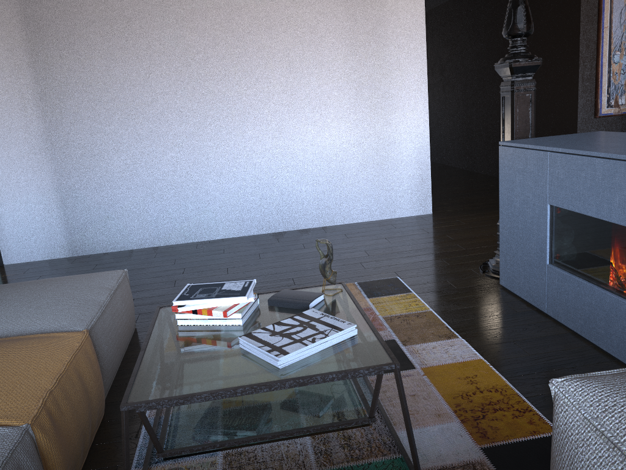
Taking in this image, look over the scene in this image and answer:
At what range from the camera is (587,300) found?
93.2 inches

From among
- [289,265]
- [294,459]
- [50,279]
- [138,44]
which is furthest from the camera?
[138,44]

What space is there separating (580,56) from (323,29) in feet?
8.13

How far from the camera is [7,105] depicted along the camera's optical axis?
450cm

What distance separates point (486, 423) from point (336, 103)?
3.58 meters

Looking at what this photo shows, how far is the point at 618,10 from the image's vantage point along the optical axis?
5042 mm

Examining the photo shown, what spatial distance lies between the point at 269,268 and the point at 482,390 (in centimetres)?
213

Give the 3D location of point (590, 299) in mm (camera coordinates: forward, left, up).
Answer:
(2340, -1199, -263)

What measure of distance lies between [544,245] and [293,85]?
288cm

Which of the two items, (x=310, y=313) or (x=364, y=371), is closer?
(x=364, y=371)

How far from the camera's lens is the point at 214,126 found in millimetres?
4787

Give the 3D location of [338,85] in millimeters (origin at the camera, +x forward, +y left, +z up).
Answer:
(4868, -228, 1368)

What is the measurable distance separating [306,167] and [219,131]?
0.85 meters

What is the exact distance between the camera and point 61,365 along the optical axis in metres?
1.81

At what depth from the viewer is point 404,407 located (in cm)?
153

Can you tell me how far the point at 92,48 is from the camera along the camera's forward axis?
177 inches

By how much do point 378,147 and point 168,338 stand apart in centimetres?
361

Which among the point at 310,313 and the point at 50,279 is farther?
the point at 50,279

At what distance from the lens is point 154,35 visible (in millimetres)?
4549

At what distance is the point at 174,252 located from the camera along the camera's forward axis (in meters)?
4.67

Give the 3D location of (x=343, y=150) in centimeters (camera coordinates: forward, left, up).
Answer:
(501, -29, 81)

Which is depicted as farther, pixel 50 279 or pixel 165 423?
pixel 50 279

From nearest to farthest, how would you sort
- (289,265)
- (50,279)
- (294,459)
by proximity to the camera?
(294,459)
(50,279)
(289,265)
